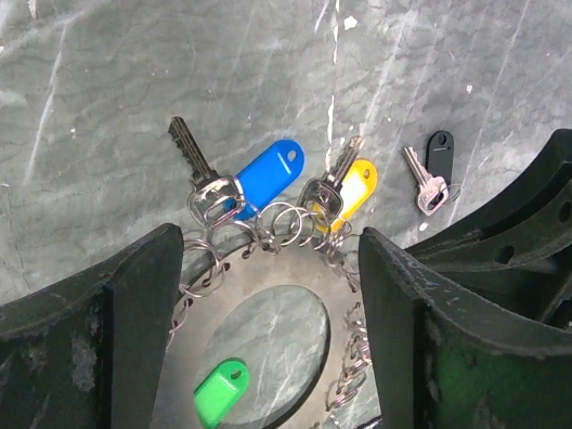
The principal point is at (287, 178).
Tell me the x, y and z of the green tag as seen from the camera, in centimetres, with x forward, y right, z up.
(23.4, -3.6, -10.7)
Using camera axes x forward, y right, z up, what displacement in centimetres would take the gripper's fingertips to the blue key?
(7.5, -0.2, 2.0)
